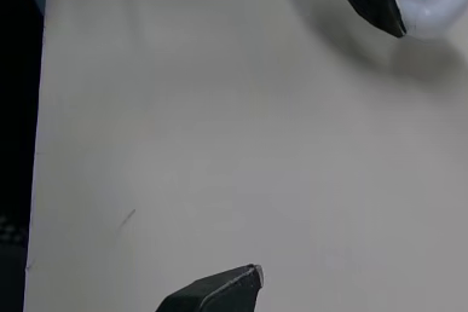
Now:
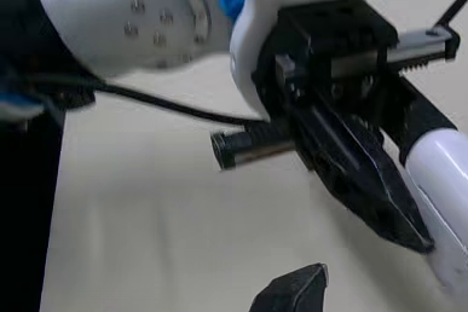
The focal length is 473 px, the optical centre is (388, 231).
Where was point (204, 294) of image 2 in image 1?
[202, 106]
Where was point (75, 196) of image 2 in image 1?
[66, 3]
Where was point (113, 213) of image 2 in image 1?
[107, 24]
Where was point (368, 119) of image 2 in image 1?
out of view
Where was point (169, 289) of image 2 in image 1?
[167, 98]
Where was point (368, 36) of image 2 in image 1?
out of view
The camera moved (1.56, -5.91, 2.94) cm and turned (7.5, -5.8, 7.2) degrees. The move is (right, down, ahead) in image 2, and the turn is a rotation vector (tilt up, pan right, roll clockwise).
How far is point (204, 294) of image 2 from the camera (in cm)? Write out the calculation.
Same point in image 1: (202, 106)
Lens distortion: small
With the camera's turn undone = (202, 106) rotated by (-7.5, 5.8, -7.2) degrees = (249, 193)
Shift in y = 193 - 294 = -101 px
Pixels from centre = 193 - 231 = -38 px
Depth = (focal length * move down - pixels from centre * move ahead) / shift = (473 * (-5.91) - (-38) * 2.94) / (-101) = (-2795.43 - (-111.72)) / (-101) = -2683.71 / (-101) = 26.6 cm
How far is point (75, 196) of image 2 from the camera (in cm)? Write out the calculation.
Same point in image 1: (66, 3)
Lens distortion: too large to triangulate
Estimated depth ~ 31.3 cm
